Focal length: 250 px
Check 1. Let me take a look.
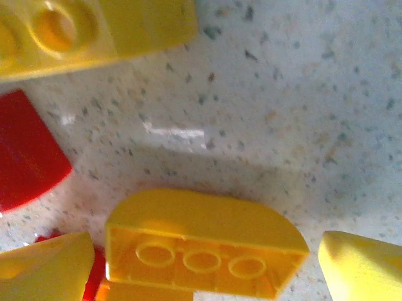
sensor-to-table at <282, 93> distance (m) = 0.072
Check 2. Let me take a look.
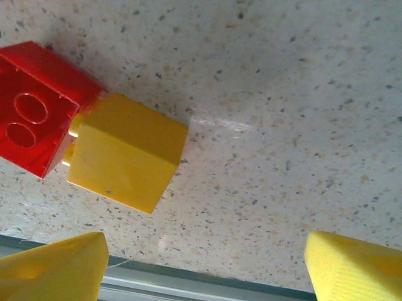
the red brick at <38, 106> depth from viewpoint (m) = 0.096
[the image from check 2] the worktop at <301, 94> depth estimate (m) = 0.106
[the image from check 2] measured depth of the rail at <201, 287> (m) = 0.200
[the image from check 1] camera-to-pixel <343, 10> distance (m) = 0.060
